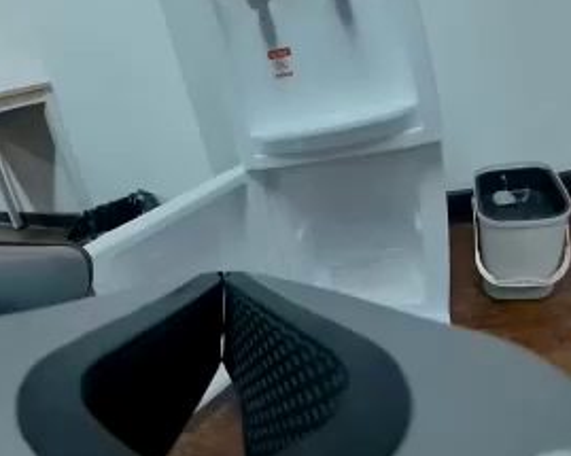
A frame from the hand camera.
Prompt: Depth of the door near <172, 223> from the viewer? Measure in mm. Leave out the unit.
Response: 412

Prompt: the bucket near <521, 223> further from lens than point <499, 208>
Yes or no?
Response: No

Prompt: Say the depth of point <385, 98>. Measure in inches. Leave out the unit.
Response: 15.6

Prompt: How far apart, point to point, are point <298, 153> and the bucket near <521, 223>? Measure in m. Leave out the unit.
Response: 0.394

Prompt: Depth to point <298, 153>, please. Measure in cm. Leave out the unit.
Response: 43.8

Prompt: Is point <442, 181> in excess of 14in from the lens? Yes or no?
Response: Yes

